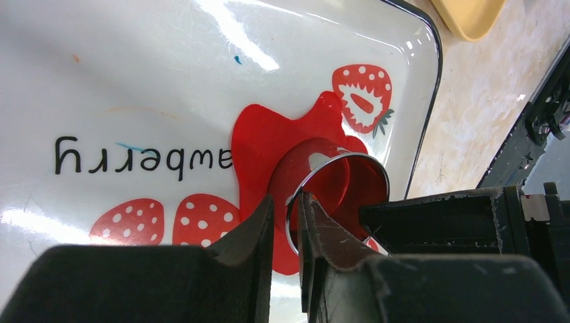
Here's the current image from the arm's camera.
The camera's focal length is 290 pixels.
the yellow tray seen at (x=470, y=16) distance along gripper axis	0.164 m
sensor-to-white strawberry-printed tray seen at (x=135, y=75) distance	0.123 m
